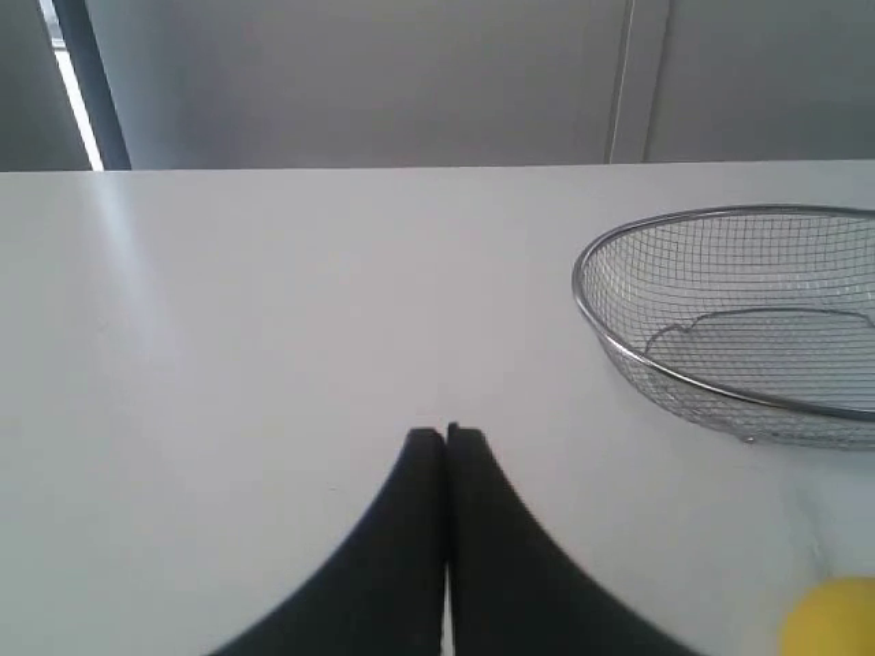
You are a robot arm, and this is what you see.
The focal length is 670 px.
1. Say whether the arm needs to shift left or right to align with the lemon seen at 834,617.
right
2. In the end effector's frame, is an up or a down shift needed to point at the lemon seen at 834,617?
down
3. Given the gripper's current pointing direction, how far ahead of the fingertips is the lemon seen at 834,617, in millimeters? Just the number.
79
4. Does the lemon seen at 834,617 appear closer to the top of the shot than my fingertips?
no
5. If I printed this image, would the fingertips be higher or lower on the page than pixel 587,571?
higher
